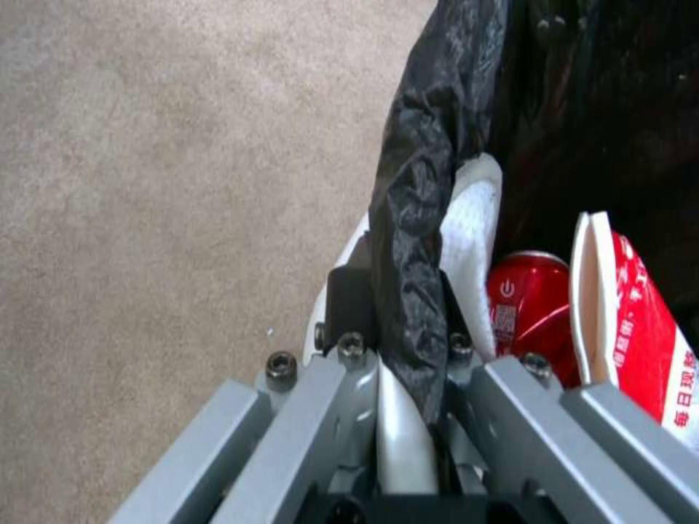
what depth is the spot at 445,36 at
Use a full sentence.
Looking through the camera, the spot at 445,36 is about 108 millimeters away.
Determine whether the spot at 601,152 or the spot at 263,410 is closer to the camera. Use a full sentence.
Comparing the spot at 601,152 and the spot at 263,410, the smaller distance from the camera belongs to the spot at 263,410.
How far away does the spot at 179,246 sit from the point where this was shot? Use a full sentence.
Seen from the camera, the spot at 179,246 lies at a depth of 447 millimeters.
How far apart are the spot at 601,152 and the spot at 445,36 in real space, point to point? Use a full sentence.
Between the spot at 601,152 and the spot at 445,36, the distance is 127 millimeters.
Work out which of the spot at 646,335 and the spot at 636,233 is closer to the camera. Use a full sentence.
Of the spot at 646,335 and the spot at 636,233, the one in front from the camera's view is the spot at 646,335.
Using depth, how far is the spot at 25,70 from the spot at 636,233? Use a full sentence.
The estimated distance from the spot at 636,233 to the spot at 25,70 is 651 millimeters.
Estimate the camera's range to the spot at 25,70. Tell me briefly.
The depth of the spot at 25,70 is 454 millimeters.
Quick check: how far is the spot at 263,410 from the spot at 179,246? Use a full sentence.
The straight-line distance between the spot at 263,410 and the spot at 179,246 is 415 millimeters.
